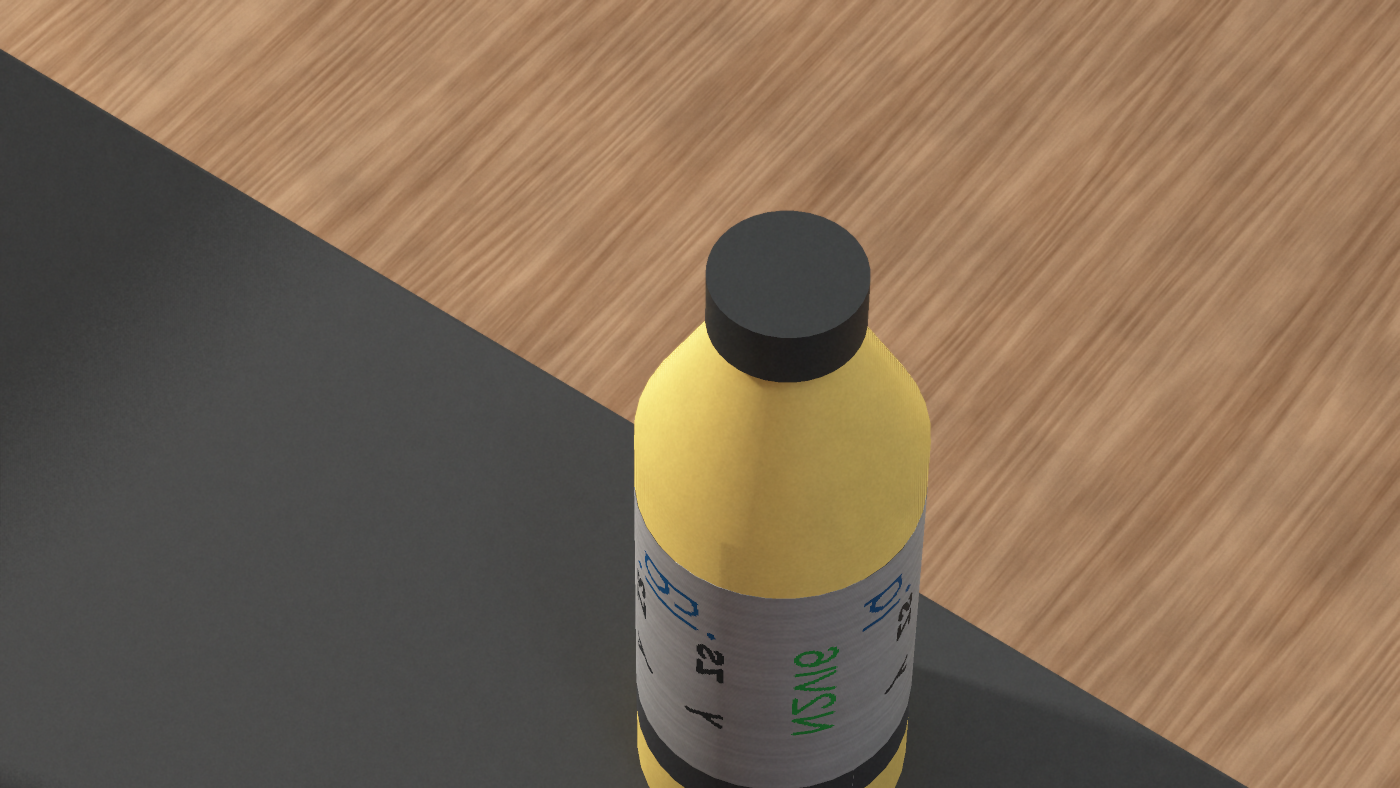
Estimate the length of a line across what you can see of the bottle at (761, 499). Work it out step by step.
Actual size ≈ 5.6 cm
Edge pixels: (634, 499), (926, 499)
Apparent size = 926 - 634 = 292 px
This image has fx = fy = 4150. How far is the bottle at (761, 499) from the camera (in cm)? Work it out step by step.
Depth = focal length × actual size / apparent size = 4150 × 5.6 / 292 = 79.6 cm
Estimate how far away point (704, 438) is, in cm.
76.9
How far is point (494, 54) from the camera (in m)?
2.250
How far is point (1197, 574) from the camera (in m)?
2.041
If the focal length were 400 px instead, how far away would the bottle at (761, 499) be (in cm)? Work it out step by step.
Depth = focal length × actual size / apparent size = 400 × 5.6 / 292 = 7.7 cm
